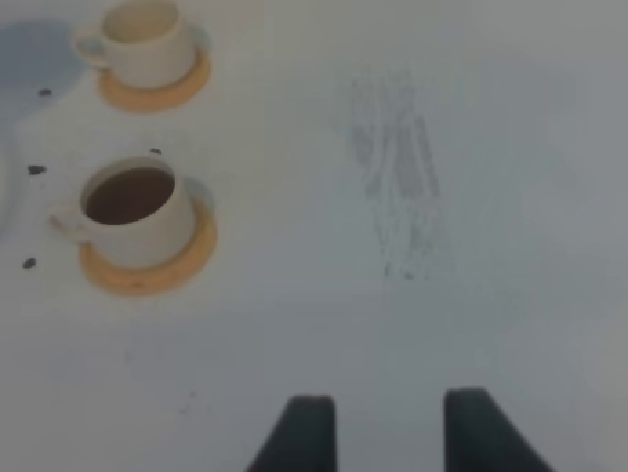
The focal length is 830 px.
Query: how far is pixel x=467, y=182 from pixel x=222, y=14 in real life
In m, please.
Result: 0.230 meters
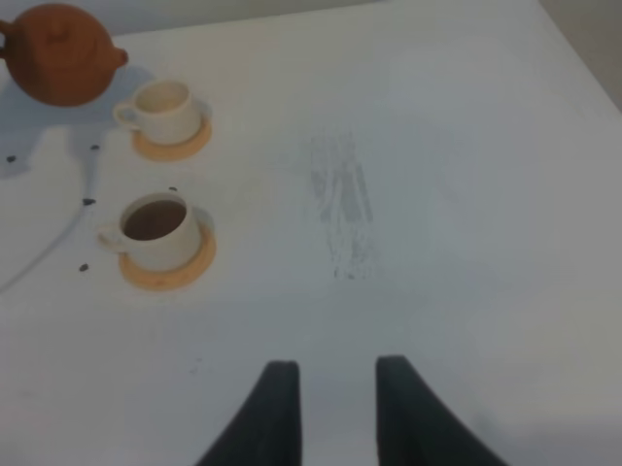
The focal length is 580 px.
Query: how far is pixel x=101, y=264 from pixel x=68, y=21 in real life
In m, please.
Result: 0.177 meters
